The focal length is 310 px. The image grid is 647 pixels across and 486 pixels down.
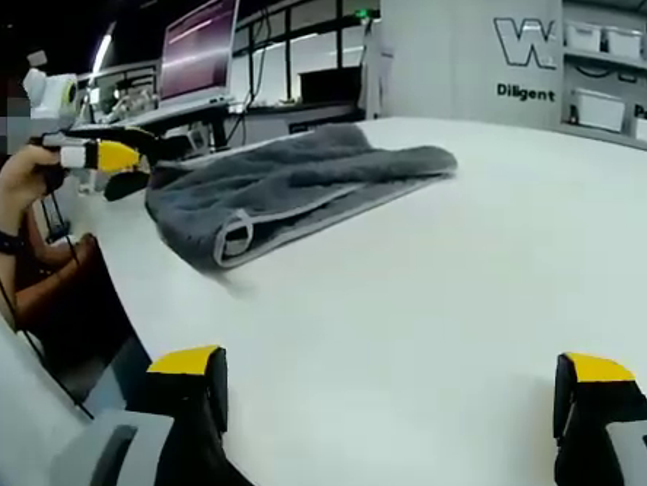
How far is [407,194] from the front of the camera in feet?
1.096

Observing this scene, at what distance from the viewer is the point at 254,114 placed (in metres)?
2.486

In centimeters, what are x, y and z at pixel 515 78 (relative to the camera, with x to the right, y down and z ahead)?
(158.0, -139.9, 197.5)

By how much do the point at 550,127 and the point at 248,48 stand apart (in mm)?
4988

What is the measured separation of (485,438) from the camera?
0.290 ft

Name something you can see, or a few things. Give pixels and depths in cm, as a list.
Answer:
- table (513, 275): 17.7 cm

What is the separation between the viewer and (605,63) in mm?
1347

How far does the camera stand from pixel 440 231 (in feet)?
0.808

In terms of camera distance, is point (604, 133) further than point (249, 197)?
Yes

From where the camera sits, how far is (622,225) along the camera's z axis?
205mm

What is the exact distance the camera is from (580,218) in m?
0.233

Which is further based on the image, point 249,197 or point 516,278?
point 249,197

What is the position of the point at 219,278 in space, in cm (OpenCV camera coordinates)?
(-7.7, 2.6, 21.7)

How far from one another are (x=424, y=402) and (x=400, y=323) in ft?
0.171

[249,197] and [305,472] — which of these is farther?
[249,197]

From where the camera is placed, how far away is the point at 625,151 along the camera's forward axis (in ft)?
1.811

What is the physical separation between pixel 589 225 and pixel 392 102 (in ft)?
9.397

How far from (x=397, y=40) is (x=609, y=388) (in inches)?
123.48
